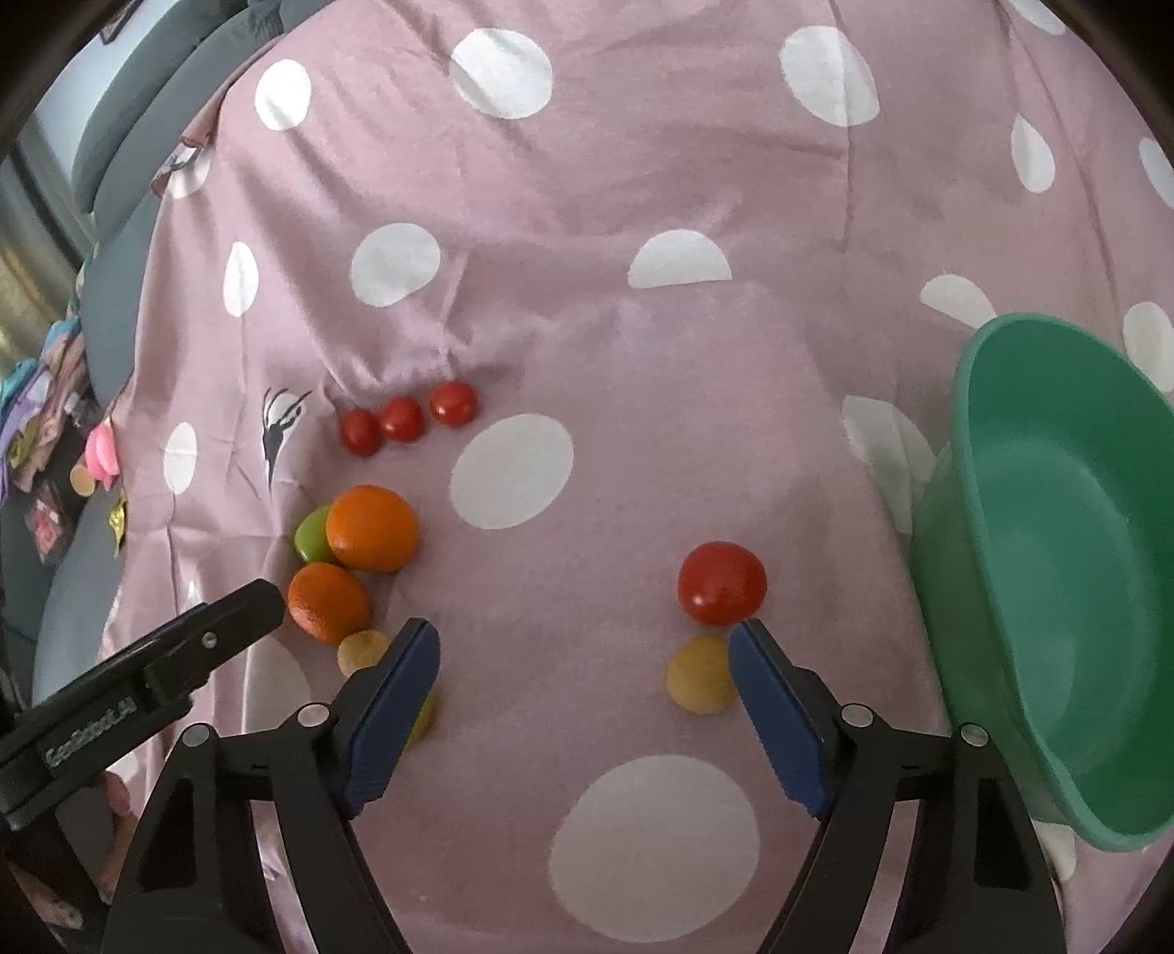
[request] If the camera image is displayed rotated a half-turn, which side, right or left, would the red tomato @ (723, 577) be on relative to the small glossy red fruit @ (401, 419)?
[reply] left
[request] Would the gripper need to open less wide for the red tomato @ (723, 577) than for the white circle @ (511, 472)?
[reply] yes
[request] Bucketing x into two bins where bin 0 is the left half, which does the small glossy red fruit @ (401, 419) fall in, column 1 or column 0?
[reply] column 0
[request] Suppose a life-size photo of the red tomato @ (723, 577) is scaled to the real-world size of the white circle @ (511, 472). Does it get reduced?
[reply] no
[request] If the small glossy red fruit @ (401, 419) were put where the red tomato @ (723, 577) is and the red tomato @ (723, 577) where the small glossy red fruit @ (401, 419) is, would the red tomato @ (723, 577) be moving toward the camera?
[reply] no
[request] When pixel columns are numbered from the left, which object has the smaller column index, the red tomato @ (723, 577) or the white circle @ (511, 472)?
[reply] the white circle
